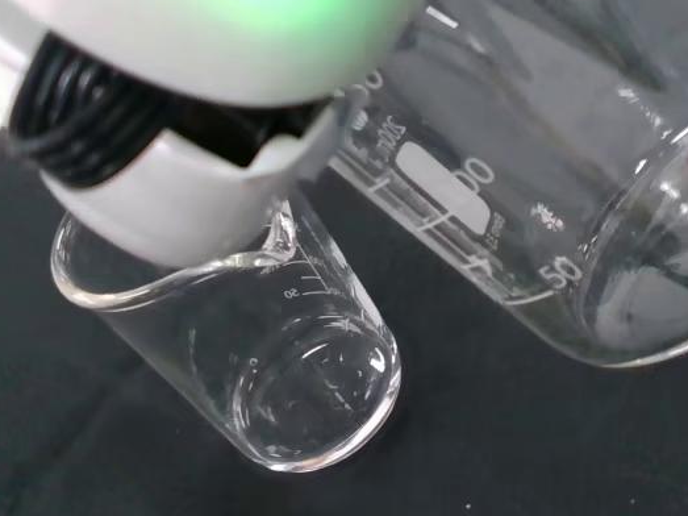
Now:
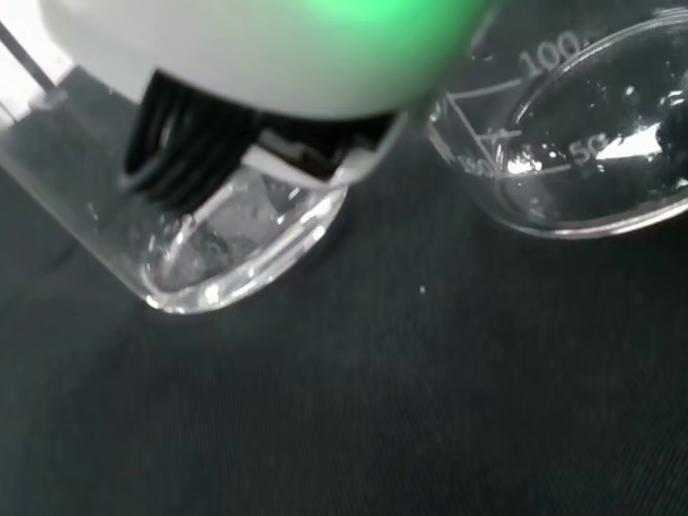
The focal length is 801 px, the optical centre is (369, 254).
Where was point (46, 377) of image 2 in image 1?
[155, 499]
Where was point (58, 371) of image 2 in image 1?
[166, 497]
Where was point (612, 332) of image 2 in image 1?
out of view
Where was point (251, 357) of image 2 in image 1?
out of view
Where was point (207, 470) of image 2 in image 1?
out of view
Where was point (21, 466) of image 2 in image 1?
out of view
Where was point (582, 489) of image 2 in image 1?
out of view
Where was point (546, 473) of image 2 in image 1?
out of view
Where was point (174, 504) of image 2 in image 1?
out of view
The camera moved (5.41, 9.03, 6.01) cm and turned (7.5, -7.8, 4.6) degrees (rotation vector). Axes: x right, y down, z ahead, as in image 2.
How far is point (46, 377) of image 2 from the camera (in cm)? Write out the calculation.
In image 1: (155, 499)
Lens distortion: small
With the camera's turn undone = (155, 499) rotated by (-7.5, 7.8, -4.6) degrees = (285, 624)
Shift in y = 624 - 377 = 247 px
Pixels from centre = 624 - 254 = 370 px
Depth = (focal length × move down - pixels from centre × move ahead) / shift = (801 × 9.03 - 370 × 6.01) / 247 = (7233.03 - 2223.7) / 247 = 5009.33 / 247 = 20.3 cm
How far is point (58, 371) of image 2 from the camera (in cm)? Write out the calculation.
In image 1: (166, 497)
Lens distortion: small
With the camera's turn undone = (166, 497) rotated by (-7.5, 7.8, -4.6) degrees = (296, 621)
Shift in y = 621 - 371 = 250 px
Pixels from centre = 621 - 254 = 367 px
Depth = (focal length × move down - pixels from centre × move ahead) / shift = (801 × 9.03 - 367 × 6.01) / 250 = (7233.03 - 2205.67) / 250 = 5027.36 / 250 = 20.1 cm
